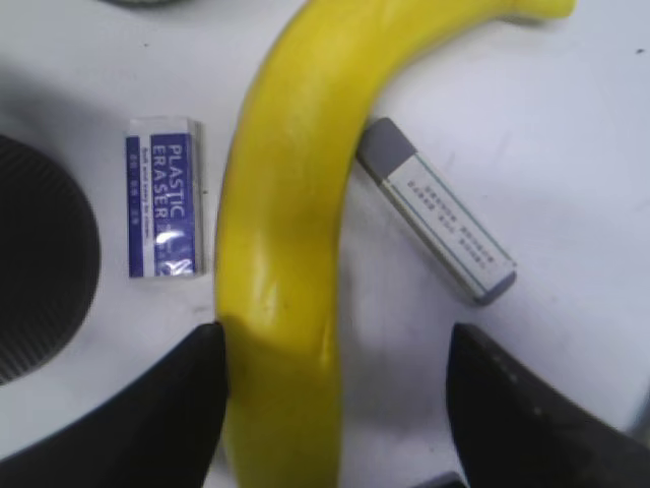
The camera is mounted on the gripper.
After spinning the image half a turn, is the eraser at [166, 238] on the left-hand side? No
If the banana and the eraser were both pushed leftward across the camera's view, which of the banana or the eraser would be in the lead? The eraser
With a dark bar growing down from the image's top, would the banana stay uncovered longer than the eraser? No
